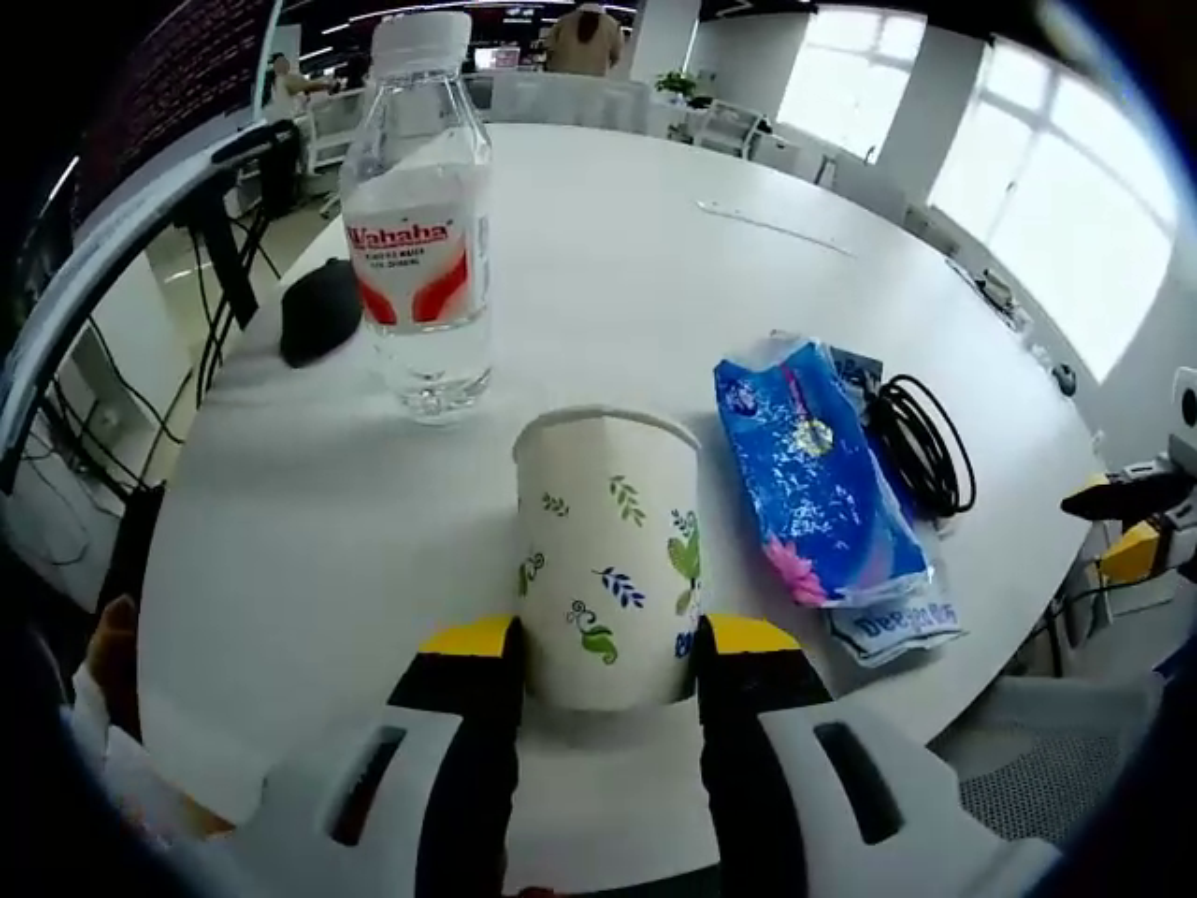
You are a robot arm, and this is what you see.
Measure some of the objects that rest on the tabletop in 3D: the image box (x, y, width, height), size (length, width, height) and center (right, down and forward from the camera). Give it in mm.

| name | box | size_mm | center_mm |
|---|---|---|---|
| blue tissue packet | [714, 340, 217, 268] | [141, 65, 48] | [96, 14, 166] |

